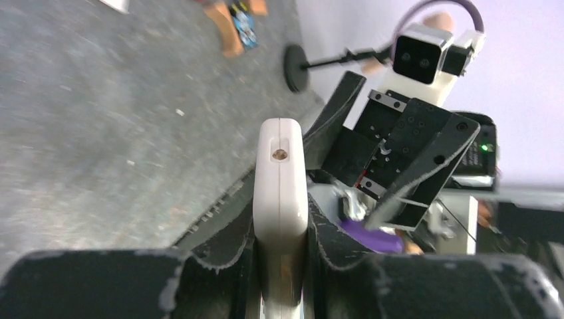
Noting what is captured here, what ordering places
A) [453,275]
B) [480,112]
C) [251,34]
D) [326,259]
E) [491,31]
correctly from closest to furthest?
1. [453,275]
2. [326,259]
3. [251,34]
4. [491,31]
5. [480,112]

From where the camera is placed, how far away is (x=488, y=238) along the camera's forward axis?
3.049 feet

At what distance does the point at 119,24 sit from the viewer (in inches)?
12.36

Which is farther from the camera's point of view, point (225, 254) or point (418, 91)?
point (418, 91)

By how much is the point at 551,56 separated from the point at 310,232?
0.794 metres

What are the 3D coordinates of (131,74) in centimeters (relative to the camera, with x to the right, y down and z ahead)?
(-17.8, -9.9, 32.7)

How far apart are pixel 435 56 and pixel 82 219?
36.3 cm

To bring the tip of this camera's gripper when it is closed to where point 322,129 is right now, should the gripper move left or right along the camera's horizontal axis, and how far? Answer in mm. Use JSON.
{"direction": "right", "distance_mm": 34}

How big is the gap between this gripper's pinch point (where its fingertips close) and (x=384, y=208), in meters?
0.087

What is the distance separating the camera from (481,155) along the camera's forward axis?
286mm

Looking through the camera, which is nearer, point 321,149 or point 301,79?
point 321,149

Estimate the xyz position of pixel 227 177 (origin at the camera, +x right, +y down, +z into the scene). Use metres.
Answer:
(-0.099, 0.030, 0.478)

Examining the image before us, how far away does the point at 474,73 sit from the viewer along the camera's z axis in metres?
0.675

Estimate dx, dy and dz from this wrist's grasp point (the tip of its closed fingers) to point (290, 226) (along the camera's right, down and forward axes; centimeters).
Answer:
(0.4, 0.0, -6.7)

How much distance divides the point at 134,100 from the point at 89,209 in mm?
130

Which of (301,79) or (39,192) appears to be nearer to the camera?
(39,192)

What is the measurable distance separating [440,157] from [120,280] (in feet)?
0.770

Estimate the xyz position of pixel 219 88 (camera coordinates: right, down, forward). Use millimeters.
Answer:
(-108, -114, 459)

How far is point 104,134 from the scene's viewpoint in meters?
0.301

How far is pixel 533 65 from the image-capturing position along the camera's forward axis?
2.046 feet

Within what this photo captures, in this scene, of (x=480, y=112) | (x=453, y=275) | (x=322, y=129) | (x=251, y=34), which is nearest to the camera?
(x=453, y=275)

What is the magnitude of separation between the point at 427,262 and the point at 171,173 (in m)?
0.384

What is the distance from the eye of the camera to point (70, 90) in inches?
10.73

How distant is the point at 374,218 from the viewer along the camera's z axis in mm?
194

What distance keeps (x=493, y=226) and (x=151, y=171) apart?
1.027 metres

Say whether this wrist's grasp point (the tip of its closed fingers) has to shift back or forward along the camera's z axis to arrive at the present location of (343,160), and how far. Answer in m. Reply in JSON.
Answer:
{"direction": "forward", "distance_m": 0.131}

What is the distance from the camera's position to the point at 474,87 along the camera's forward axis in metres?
0.689
